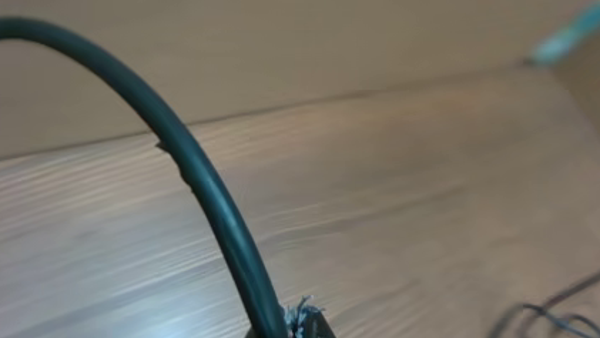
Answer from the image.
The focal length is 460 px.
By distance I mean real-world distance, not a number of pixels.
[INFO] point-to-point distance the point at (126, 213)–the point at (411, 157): 37.4 cm
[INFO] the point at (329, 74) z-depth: 57.9 cm
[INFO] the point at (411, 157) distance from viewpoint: 63.6 cm
